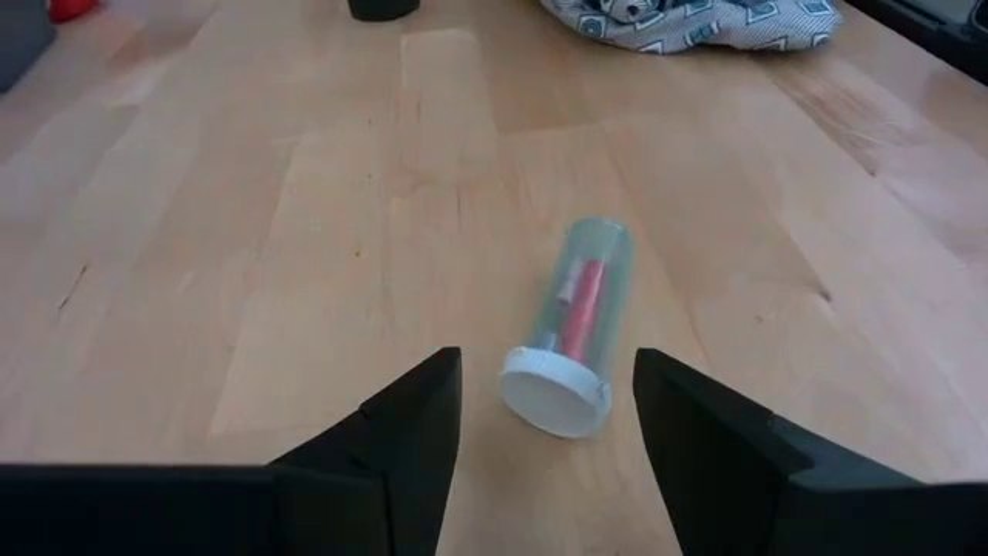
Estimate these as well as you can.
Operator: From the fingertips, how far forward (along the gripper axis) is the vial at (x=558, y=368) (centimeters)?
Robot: 0.6 centimeters.
